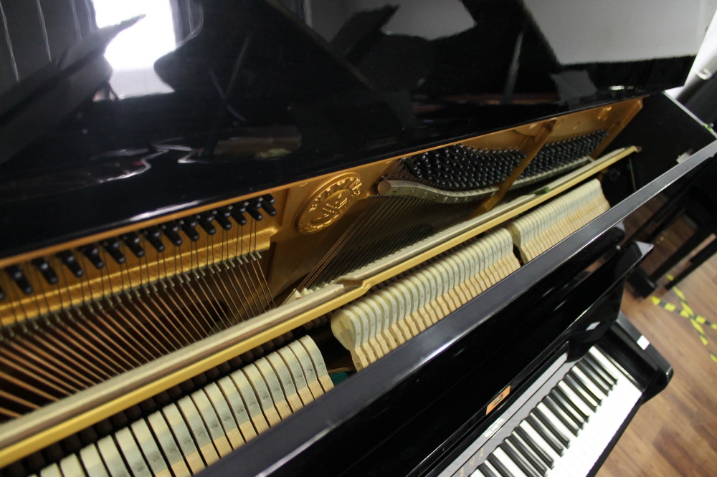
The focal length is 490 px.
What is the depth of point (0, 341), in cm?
56.0
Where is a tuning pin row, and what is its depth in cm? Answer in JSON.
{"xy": [462, 167], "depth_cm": 103.5}
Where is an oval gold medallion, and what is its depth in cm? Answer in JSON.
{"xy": [329, 203], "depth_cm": 76.6}
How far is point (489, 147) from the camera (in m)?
1.09
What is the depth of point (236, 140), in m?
0.61
